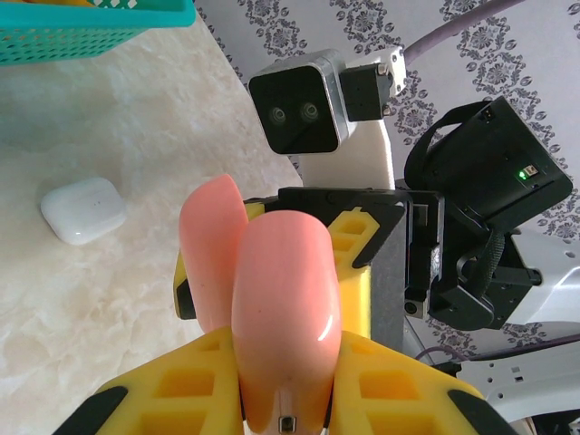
Input: Tell me the depth offset from the pink charging case @ 283,299 to the white closed case @ 83,209. I need it in centimeters.
Output: 20.1
Input: Say the depth of pixel 238,396. I need it in centimeters.
Output: 6.2
Input: In the actual world, the pink charging case @ 283,299 is how far from the white closed case @ 83,209? I need it in centimeters.
Output: 25.1
Input: How much farther than pixel 504,259 is pixel 170,281 from the camera? I need it in centimeters.
Output: 6.3
Input: Less than 20 centimeters from the camera: is that where pixel 505,24 is? (yes/no)
Output: no
